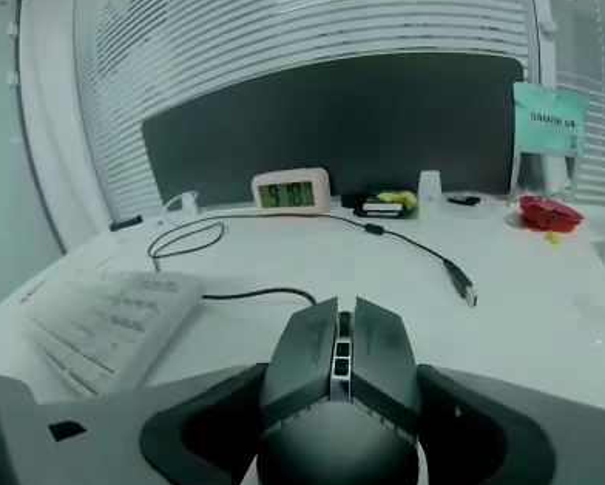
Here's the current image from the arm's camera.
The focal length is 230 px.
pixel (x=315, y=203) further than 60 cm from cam No
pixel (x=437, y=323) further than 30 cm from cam No
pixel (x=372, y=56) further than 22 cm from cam Yes
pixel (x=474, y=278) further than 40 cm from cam No
